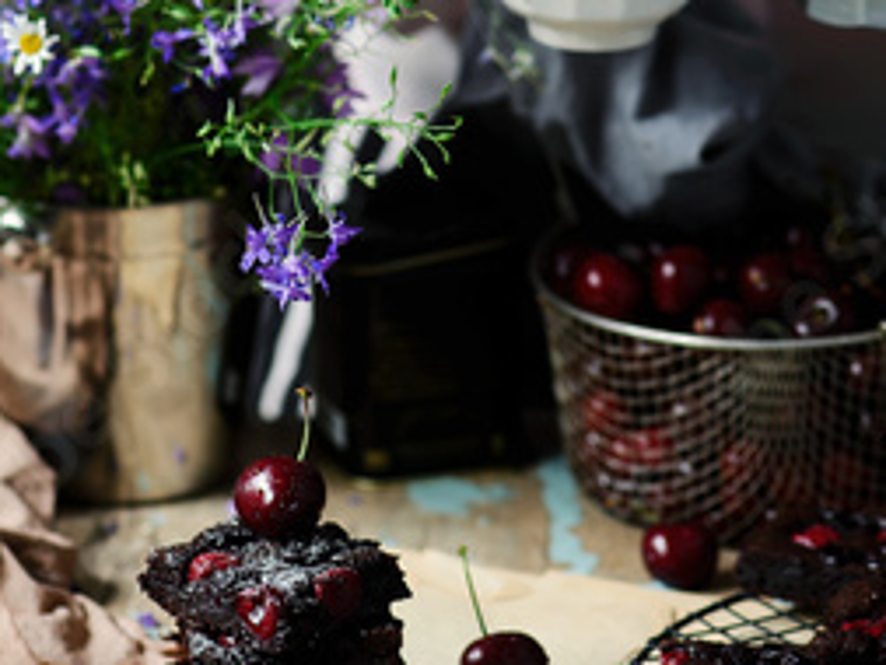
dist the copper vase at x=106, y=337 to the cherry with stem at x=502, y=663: 204 mm.
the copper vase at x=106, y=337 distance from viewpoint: 1154 mm.
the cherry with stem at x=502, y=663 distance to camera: 1026 mm.
